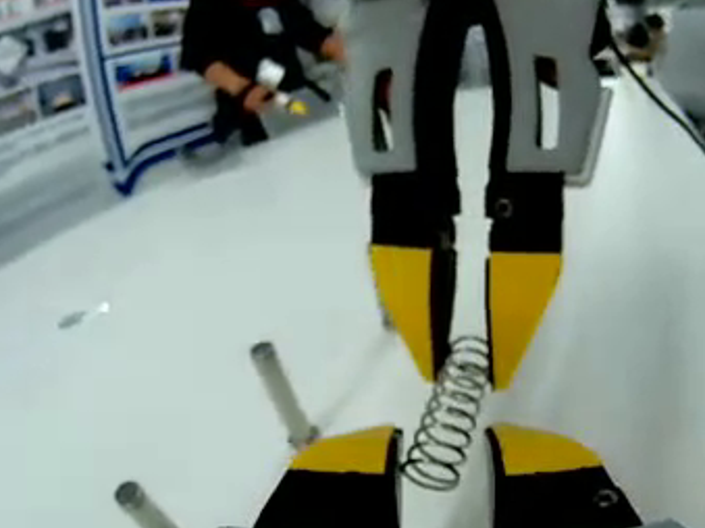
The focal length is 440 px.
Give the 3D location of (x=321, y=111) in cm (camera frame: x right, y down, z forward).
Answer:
(-12.6, -55.3, 154.9)

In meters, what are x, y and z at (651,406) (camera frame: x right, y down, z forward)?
(0.132, 0.069, 0.160)

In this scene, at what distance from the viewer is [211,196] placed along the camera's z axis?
30.78 inches

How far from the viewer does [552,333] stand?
9.10 inches

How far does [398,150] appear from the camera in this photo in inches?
5.06

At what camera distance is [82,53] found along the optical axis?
1.750 m

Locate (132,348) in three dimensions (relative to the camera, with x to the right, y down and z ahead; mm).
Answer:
(-184, 72, 330)

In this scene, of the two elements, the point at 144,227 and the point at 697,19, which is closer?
the point at 144,227

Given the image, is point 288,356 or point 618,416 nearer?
point 618,416

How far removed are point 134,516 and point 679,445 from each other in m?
0.208

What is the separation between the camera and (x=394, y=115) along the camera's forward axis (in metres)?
0.128

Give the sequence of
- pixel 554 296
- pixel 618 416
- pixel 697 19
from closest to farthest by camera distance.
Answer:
1. pixel 618 416
2. pixel 554 296
3. pixel 697 19

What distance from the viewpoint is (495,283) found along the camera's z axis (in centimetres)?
11.8

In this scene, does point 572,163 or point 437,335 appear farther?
point 437,335

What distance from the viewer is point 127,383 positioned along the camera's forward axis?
11.20 inches

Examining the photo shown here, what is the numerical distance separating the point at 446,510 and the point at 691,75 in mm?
1320

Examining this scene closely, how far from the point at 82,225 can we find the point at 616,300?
3.343 ft

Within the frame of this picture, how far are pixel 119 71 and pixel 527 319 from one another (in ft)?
8.118

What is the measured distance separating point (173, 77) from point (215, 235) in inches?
84.63

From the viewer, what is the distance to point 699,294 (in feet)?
0.693

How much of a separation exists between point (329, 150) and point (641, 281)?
75.6cm

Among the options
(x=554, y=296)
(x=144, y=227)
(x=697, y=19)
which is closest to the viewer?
(x=554, y=296)

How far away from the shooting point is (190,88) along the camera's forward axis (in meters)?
2.343
